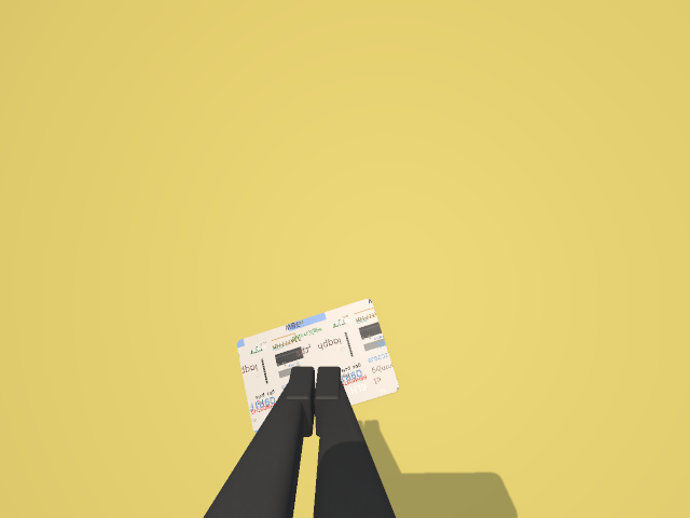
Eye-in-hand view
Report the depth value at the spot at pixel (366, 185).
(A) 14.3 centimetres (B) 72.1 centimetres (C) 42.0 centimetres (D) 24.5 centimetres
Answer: D
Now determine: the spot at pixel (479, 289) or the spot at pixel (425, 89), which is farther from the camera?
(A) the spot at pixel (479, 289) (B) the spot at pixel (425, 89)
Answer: B
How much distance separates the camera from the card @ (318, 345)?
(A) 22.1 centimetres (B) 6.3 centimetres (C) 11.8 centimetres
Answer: A
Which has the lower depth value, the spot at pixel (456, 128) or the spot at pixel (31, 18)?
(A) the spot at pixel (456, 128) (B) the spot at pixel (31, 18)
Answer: A
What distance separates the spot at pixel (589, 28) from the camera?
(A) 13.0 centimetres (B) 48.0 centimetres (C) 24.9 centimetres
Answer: C
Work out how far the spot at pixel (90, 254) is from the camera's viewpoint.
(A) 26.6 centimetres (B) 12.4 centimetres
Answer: A
